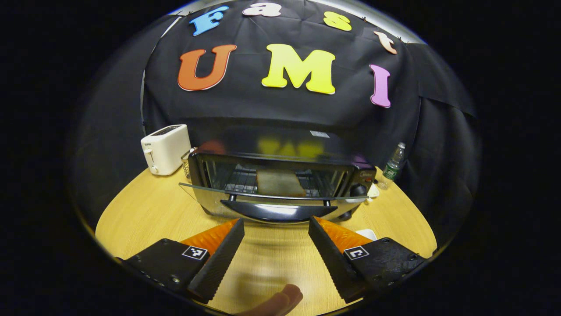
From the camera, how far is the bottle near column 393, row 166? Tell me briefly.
Approximately 35.9 cm.
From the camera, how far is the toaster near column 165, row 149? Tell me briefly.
Approximately 34.3 cm.
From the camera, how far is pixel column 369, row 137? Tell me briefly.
Approximately 61.0 cm.
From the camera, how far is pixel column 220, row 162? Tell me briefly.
Approximately 19.4 cm.
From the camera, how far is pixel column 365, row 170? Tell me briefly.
Approximately 19.1 cm.
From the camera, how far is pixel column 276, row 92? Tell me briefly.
Approximately 52.0 cm.
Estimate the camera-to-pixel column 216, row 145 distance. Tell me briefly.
21.8 cm, roughly.
